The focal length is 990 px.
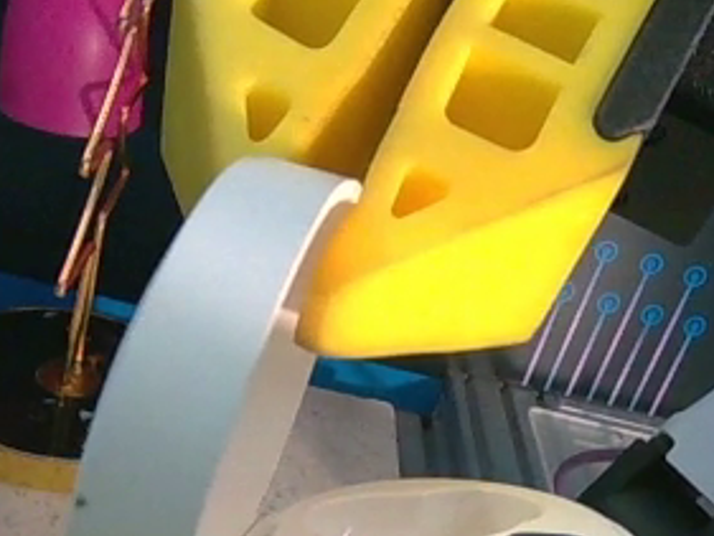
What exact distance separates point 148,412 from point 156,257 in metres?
0.63

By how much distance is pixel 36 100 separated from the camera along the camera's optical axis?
1.846ft

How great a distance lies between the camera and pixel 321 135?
0.338 feet

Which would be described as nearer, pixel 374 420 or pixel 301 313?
pixel 301 313

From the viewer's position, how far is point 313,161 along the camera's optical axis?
10.3cm

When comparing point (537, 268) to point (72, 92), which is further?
point (72, 92)

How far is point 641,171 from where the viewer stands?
0.535 ft

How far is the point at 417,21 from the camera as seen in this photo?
4.56 inches

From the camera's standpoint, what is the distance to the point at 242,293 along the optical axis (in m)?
0.07

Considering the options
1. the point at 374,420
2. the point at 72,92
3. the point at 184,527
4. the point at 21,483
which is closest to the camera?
the point at 184,527

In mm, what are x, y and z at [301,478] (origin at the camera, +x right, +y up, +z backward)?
(-33, -125, -585)

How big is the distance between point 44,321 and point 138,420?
585 millimetres

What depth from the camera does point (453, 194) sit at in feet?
0.32

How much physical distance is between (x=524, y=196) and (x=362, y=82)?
0.071ft

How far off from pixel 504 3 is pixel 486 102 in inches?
0.45

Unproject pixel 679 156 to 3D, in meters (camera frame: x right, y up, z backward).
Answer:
(0.053, 0.018, -0.159)

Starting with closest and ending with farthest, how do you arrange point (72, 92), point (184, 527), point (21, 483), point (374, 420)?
point (184, 527)
point (21, 483)
point (72, 92)
point (374, 420)

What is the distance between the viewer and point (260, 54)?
105mm

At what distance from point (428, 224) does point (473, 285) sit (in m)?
0.01

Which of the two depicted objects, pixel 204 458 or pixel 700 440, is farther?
pixel 700 440

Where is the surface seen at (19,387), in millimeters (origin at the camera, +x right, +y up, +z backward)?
(-186, -67, -557)

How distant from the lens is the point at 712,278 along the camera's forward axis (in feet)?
2.37
